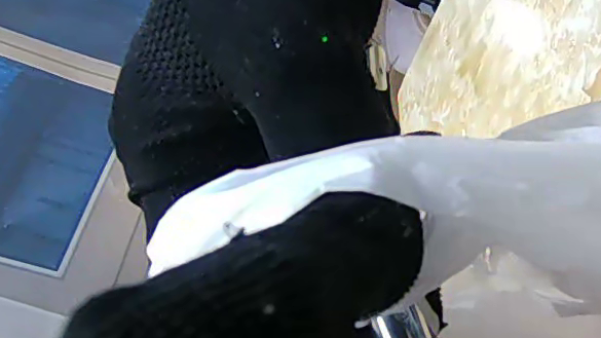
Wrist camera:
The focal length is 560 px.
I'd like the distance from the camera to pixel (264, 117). Close to 139mm.
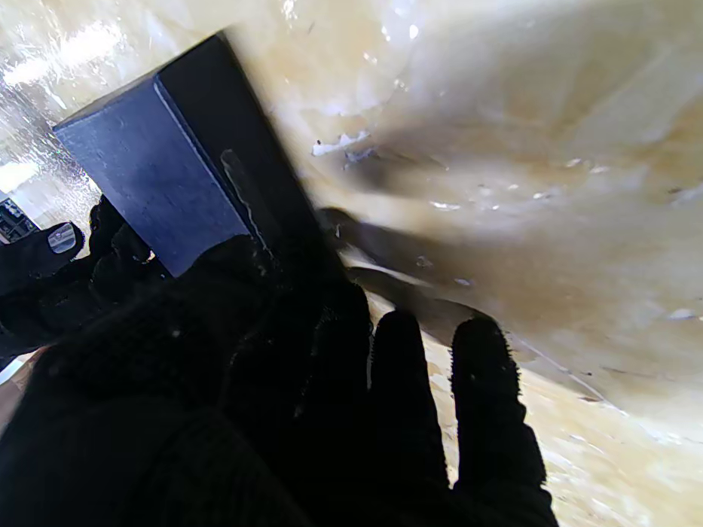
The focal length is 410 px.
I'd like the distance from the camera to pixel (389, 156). Close to 117mm.
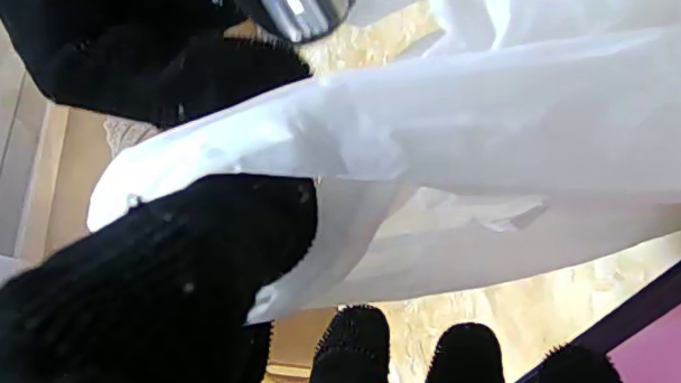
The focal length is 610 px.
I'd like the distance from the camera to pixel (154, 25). Close to 158mm.
